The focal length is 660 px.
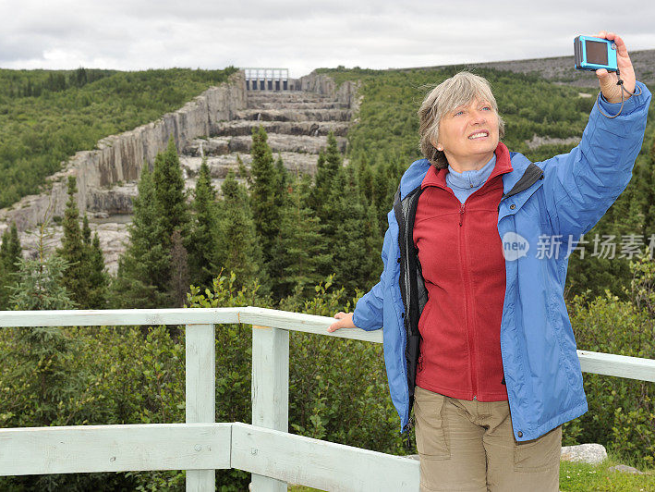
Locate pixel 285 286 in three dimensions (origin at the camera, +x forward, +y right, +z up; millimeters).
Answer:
(38697, -2471, -2338)

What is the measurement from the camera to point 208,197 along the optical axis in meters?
40.2

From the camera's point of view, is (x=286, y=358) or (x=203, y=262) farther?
(x=203, y=262)

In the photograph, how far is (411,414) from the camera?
8.67ft

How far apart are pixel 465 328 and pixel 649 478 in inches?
125

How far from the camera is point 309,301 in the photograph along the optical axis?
7488mm

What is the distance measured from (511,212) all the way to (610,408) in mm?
6162

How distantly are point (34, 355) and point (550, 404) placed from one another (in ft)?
17.7

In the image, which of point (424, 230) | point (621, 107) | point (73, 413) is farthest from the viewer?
point (73, 413)

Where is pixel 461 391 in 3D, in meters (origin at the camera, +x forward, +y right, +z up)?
(2.19, 0.44, -0.48)

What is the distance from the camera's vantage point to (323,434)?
5.82 m

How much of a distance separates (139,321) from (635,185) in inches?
1938

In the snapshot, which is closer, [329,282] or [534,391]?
[534,391]

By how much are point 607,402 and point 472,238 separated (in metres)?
5.96

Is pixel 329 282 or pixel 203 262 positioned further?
pixel 203 262

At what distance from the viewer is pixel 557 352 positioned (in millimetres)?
2066

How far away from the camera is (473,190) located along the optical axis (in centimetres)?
224

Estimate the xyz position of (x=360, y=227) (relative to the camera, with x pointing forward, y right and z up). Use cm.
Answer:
(3988, 200, 114)

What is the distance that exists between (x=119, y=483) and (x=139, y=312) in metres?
4.04

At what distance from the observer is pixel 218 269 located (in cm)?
3405

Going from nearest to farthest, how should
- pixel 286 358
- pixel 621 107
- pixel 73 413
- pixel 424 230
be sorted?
pixel 621 107
pixel 424 230
pixel 286 358
pixel 73 413

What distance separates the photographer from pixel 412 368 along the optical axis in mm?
2334

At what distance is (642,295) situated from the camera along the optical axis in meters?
8.40
